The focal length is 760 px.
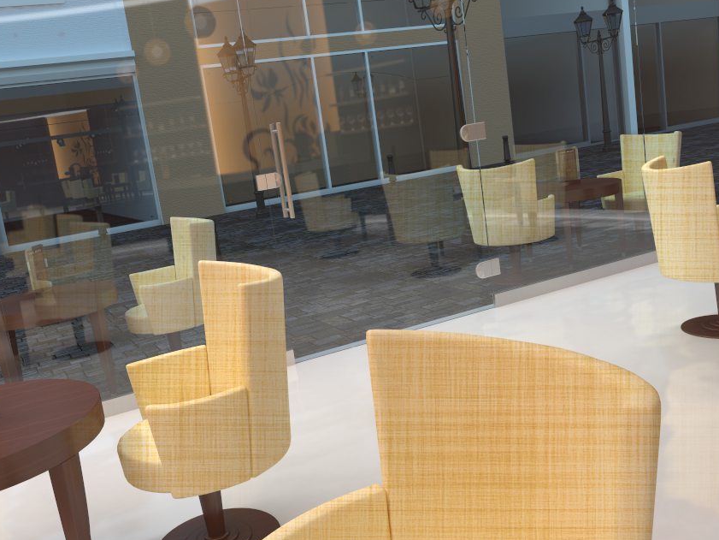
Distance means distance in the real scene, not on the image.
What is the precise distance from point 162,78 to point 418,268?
214 centimetres

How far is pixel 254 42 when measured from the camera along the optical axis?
461 centimetres

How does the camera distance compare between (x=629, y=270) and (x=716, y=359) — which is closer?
(x=716, y=359)

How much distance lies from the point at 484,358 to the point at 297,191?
3394 millimetres

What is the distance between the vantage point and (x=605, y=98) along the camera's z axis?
5.98 m

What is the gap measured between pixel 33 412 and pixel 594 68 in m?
4.90

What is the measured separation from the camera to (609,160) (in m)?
6.07

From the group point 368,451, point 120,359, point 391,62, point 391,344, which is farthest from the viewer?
point 391,62

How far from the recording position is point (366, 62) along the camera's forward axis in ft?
16.3

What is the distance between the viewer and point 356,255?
5093 mm

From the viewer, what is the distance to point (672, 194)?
4214 millimetres

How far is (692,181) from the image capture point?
4.10 m

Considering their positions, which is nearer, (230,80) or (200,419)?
(200,419)

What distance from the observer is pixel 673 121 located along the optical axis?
635 centimetres

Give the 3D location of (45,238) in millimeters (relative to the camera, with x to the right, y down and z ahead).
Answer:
(-1749, -176, 4160)

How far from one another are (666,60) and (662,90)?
0.24m

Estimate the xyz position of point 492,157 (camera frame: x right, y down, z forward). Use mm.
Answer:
(959, -812, 5527)

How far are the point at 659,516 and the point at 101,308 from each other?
3.10 meters

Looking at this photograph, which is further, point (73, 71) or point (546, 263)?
point (546, 263)

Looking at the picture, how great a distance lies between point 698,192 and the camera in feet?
13.5

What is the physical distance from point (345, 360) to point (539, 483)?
339 cm

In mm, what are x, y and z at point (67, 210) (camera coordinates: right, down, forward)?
(-1643, -331, 4198)

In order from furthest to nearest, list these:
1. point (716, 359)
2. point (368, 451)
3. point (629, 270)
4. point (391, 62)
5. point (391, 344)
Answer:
point (629, 270) → point (391, 62) → point (716, 359) → point (368, 451) → point (391, 344)
